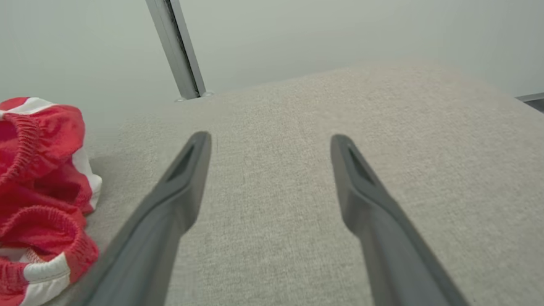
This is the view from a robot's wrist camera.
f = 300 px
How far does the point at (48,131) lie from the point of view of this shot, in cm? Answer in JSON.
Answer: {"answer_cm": 21.9}
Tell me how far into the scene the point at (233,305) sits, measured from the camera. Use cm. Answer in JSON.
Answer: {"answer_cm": 18.5}
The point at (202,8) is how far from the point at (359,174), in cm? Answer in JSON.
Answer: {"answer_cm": 64.3}
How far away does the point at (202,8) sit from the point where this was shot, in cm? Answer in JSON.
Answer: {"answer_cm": 62.0}
